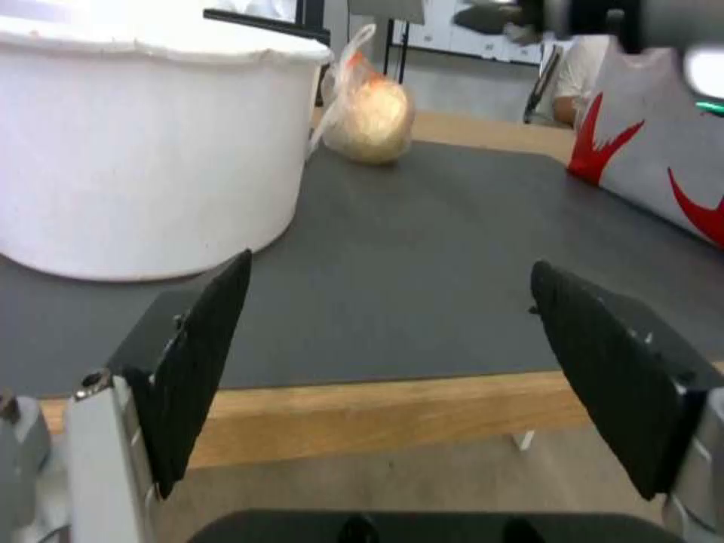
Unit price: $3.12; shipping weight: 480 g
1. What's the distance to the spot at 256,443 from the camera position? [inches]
6.0 inches
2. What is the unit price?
$3.12
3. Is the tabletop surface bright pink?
No, it's dark grey.
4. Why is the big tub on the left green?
The big tub on the left is actually white, not green.
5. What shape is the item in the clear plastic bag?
It is roundish, like a ball.
